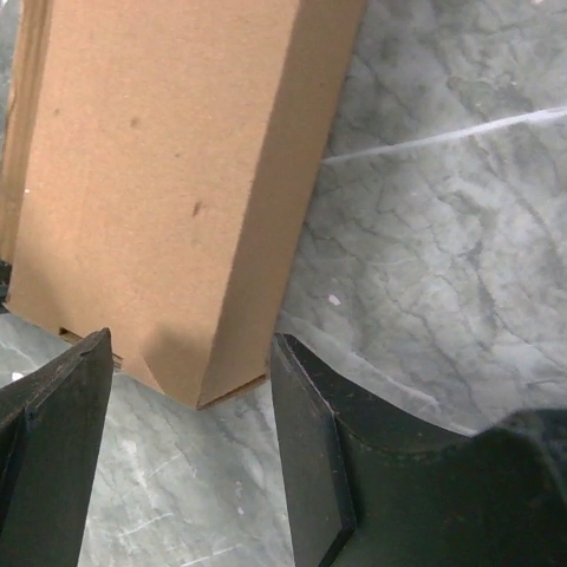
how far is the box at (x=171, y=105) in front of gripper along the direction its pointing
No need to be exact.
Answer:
53 mm.
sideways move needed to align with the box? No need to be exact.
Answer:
Left 6 mm.
